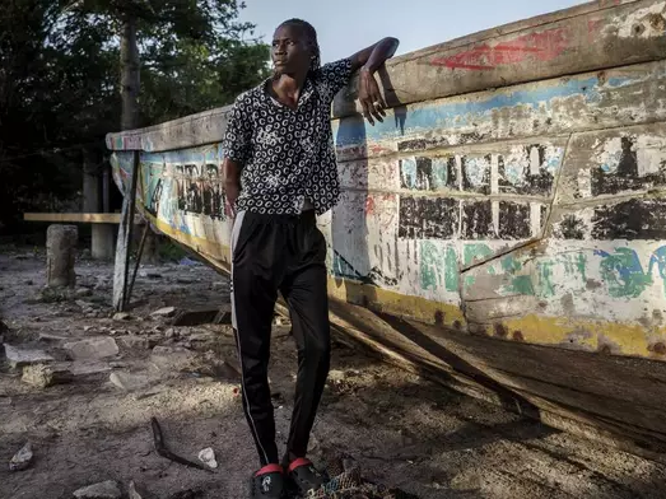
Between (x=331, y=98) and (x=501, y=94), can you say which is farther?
(x=331, y=98)

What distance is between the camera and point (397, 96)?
2.49 metres

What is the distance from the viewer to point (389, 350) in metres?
3.63

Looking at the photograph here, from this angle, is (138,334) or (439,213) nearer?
(439,213)

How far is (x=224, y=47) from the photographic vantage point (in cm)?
1351

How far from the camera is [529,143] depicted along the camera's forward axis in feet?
6.80

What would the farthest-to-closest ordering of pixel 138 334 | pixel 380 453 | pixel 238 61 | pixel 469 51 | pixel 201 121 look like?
pixel 238 61 → pixel 138 334 → pixel 201 121 → pixel 380 453 → pixel 469 51

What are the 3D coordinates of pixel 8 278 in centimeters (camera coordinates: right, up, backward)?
(-386, -34, -823)

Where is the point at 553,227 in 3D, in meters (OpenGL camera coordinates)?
(0.66, 0.07, -2.01)

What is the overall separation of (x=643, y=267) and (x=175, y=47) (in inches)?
485

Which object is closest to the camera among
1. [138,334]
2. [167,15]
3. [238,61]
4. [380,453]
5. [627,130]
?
[627,130]

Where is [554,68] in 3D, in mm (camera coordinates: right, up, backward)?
(646, 529, -1960)

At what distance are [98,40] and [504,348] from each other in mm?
11688

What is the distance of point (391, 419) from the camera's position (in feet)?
10.6

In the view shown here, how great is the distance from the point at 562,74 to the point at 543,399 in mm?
1373

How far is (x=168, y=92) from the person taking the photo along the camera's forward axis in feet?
40.0

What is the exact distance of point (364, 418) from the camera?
3.26 metres

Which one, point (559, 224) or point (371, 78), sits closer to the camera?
point (559, 224)

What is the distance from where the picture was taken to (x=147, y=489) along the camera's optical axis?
2437mm

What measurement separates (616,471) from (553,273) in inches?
42.2

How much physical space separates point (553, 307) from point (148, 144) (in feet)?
13.3

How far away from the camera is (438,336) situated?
2.63 m

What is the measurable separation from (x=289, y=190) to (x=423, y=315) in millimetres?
675
